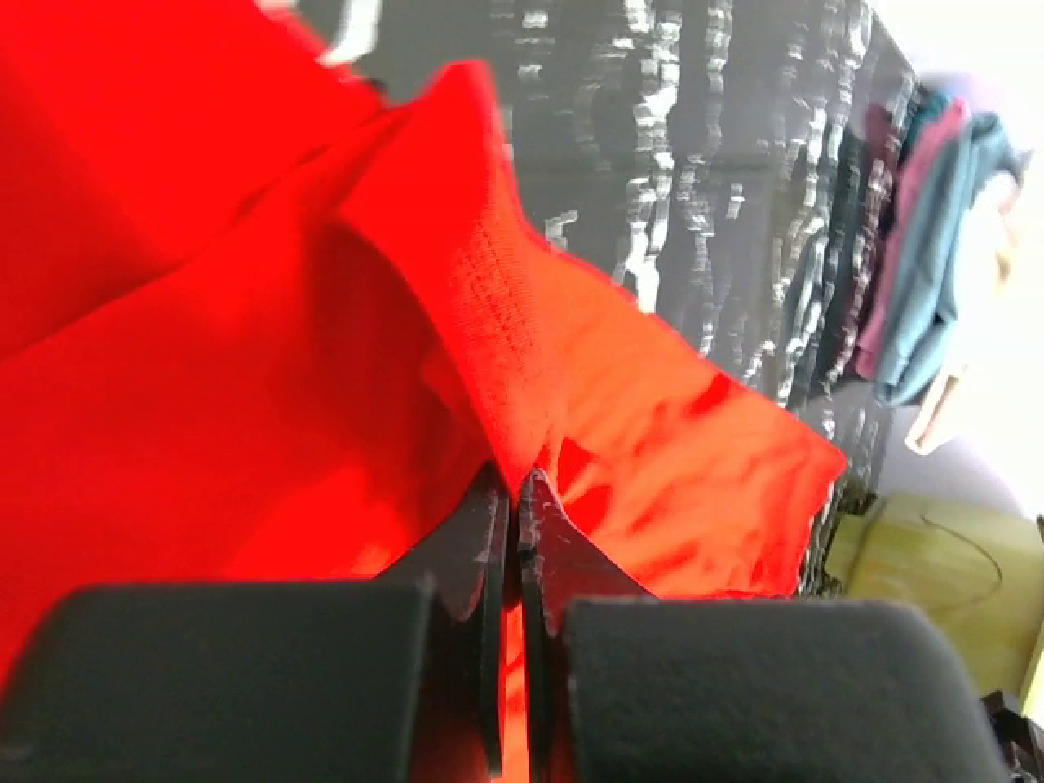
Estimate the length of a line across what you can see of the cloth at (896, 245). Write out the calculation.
Real span ≈ 20.2 cm
Edges: (854, 362), (946, 109)
Span in the image = sqrt((946 - 854)^2 + (362 - 109)^2) = 269 px
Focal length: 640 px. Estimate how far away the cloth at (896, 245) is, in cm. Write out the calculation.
Depth = focal length * real span / span in the image = 640 * 20.2 / 269 = 48.1 cm
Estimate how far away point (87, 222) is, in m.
0.11
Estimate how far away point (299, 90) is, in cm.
12.7
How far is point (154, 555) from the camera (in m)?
0.13
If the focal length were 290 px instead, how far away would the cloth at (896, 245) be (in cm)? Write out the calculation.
Depth = focal length * real span / span in the image = 290 * 20.2 / 269 = 21.8 cm
